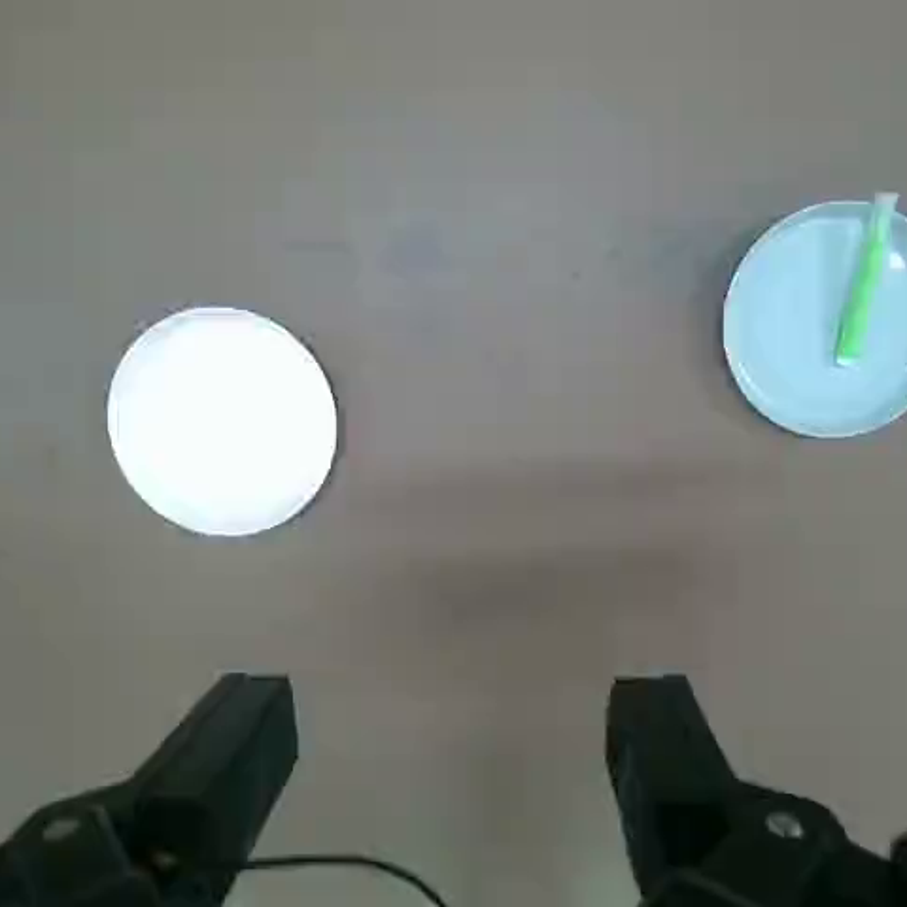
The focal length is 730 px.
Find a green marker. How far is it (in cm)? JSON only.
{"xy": [862, 280], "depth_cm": 57.2}
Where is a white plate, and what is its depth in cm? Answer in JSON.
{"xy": [222, 420], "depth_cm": 59.3}
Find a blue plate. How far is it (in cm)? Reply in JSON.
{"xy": [783, 348], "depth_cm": 58.9}
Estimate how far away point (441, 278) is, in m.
0.584
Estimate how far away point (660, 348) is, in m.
0.594
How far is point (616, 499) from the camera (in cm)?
61.1
